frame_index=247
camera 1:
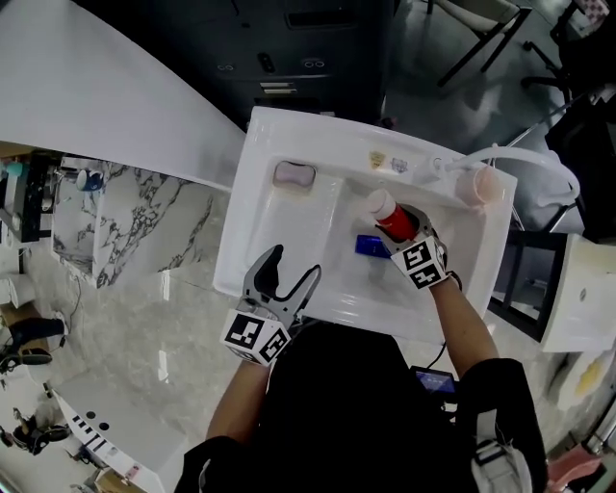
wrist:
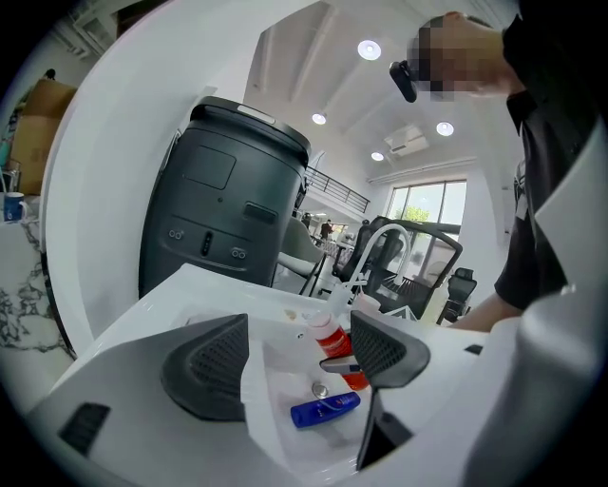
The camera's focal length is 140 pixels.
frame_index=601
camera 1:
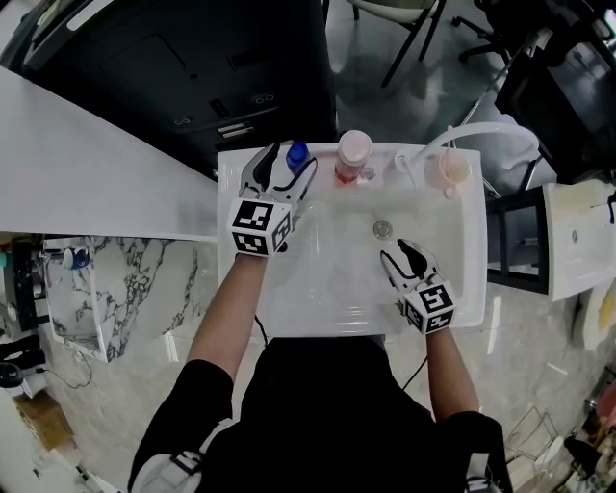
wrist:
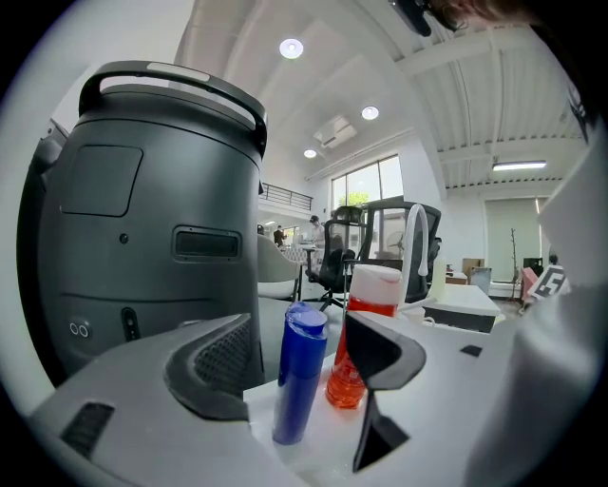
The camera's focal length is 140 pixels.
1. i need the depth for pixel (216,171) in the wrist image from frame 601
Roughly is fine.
approx. 9 inches
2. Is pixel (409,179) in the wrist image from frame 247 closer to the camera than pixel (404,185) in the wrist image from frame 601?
no
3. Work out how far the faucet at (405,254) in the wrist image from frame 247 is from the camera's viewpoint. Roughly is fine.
approx. 17 inches
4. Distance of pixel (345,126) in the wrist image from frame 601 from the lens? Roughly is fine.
approx. 154 inches
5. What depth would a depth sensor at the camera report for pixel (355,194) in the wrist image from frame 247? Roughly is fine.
approx. 243 inches
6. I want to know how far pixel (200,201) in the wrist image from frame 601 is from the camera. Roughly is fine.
approx. 9 inches
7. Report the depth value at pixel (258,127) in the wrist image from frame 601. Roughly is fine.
approx. 11 inches
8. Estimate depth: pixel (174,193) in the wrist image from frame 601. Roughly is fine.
approx. 7 inches
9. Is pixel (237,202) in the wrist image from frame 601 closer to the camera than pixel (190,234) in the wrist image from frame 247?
yes
